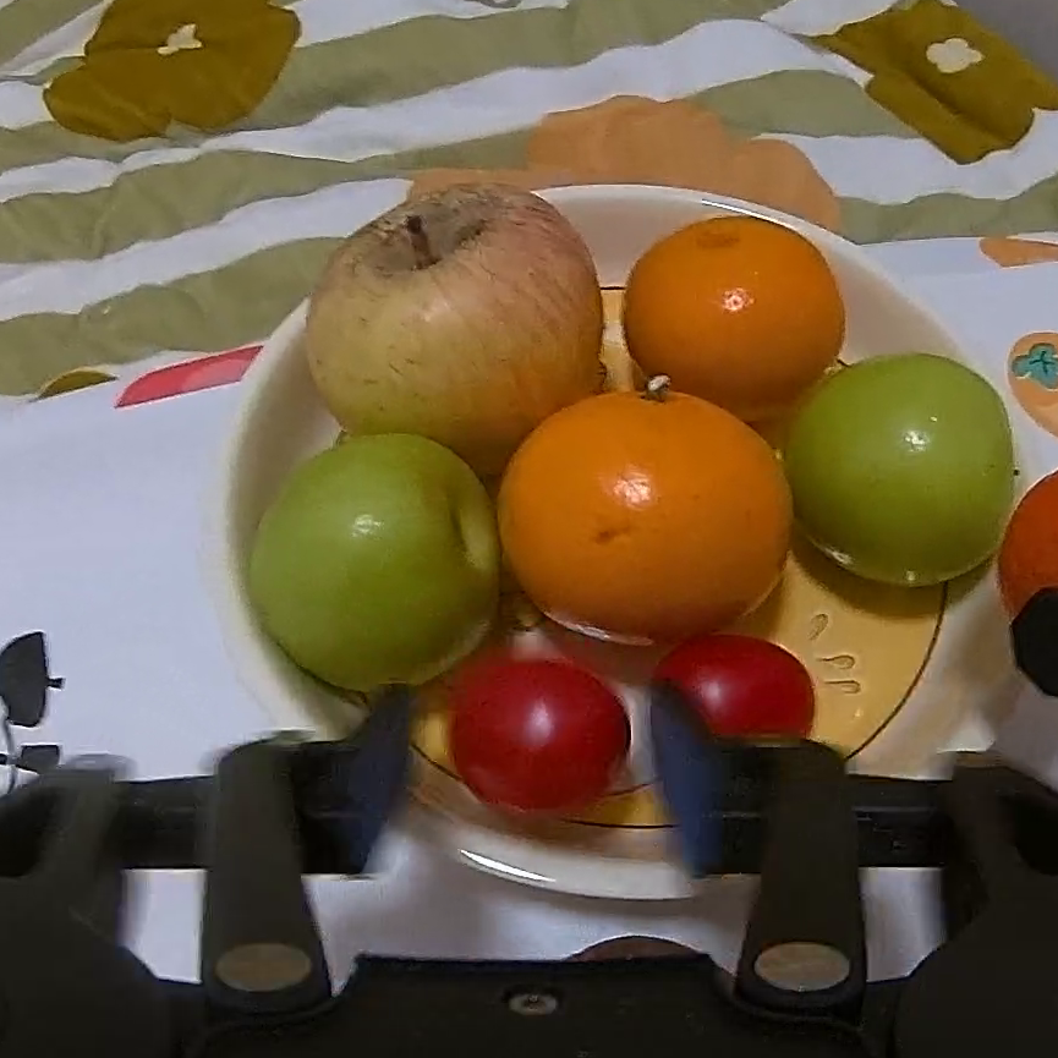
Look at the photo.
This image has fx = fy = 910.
For the mandarin located at [643, 513] to reach the location of the red tomato located at [535, 728], what distances along the camera's left/right, up/down and forward/back are needed? Roughly is fine.
left by 0.02m, down by 0.04m and back by 0.02m
From this view, does the mandarin located at [643, 513] appear narrower than 0.1m? Yes or no?
yes
